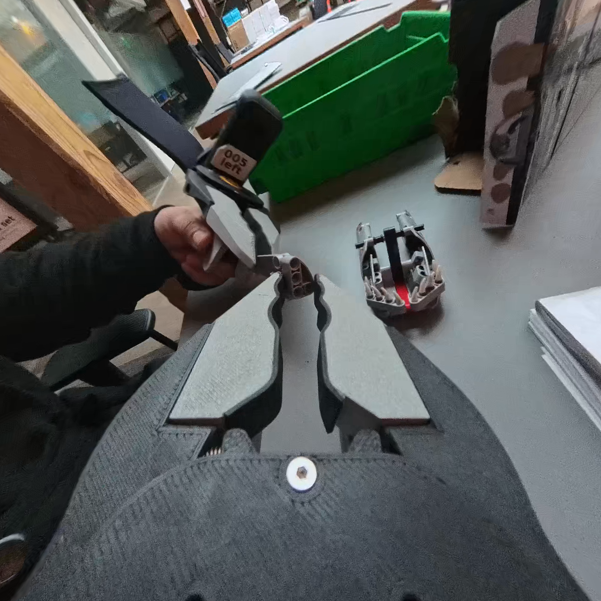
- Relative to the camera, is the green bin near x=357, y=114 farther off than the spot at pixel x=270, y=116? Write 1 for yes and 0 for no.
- 1
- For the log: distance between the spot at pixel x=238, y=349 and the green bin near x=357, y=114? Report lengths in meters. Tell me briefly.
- roughly 0.348 m
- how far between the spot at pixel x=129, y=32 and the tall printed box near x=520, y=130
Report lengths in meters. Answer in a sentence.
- I get 6.721 m.
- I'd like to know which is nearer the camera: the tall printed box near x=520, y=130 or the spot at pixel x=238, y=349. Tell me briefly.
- Going with the spot at pixel x=238, y=349.
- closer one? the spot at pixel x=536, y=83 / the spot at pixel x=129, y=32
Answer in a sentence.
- The spot at pixel x=536, y=83 sits closer.
